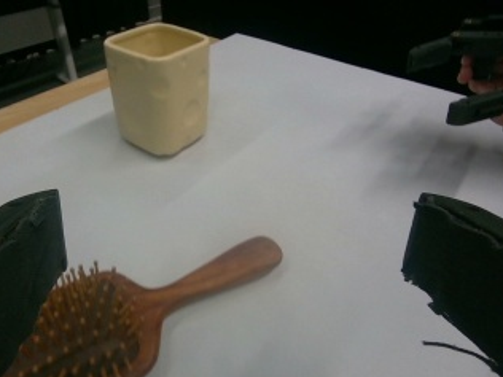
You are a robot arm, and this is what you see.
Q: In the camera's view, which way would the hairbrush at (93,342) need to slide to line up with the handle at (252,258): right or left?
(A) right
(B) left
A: (A) right
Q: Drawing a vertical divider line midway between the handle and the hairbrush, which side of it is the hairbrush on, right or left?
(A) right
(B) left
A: (B) left
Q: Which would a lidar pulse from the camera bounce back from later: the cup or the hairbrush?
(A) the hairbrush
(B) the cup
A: (B) the cup
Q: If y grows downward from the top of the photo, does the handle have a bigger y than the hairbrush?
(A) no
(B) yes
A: (A) no
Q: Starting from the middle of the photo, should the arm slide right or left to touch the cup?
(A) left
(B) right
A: (A) left
